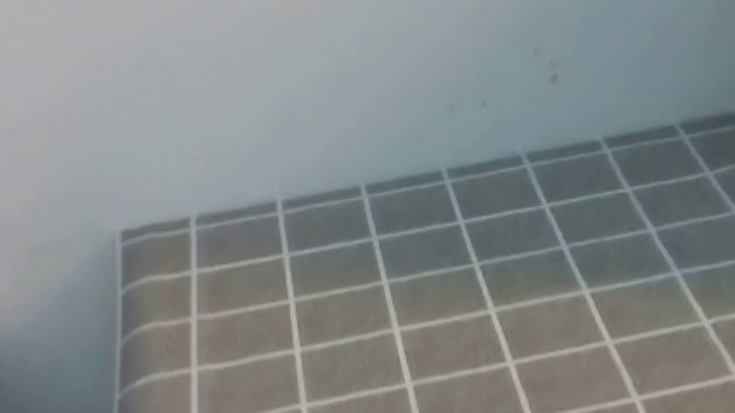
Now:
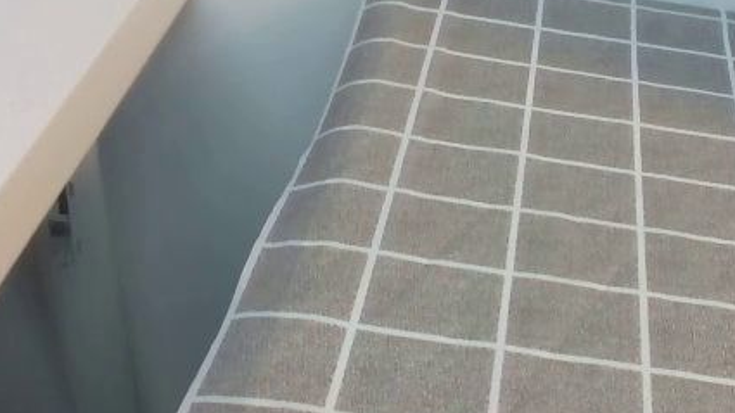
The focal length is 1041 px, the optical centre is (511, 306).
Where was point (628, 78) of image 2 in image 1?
[378, 280]
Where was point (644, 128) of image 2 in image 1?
[403, 332]
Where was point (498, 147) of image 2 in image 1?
[280, 406]
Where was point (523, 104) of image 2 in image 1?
[291, 348]
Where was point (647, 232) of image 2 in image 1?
out of view
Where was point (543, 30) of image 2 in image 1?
[292, 255]
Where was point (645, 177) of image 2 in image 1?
[416, 385]
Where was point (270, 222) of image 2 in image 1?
out of view
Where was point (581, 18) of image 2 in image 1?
[322, 227]
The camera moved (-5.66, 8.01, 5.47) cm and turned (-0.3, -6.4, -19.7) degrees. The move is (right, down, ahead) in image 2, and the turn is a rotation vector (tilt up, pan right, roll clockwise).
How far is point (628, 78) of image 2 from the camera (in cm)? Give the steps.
In image 1: (378, 280)
Lens distortion: small
Without the rotation = (378, 280) rotated by (0.3, 6.4, 19.7) degrees = (510, 252)
Parallax in y = 252 - 78 = 174 px
Pixels from centre = 252 - 306 = -54 px
Depth = (focal length * move down - pixels from centre * move ahead) / parallax = (1041 * 8.01 - (-54) * 5.47) / 174 = (8338.41 - (-295.38)) / 174 = 8633.79 / 174 = 49.6 cm
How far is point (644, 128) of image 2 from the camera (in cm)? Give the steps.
In image 1: (403, 332)
Lens distortion: small
Without the rotation = (403, 332) rotated by (0.3, 6.4, 19.7) degrees = (516, 309)
Parallax in y = 309 - 128 = 181 px
Pixels from centre = 309 - 306 = 3 px
Depth = (focal length * move down - pixels from centre * move ahead) / parallax = (1041 * 8.01 - 3 * 5.47) / 181 = (8338.41 - 16.41) / 181 = 8322 / 181 = 46.0 cm
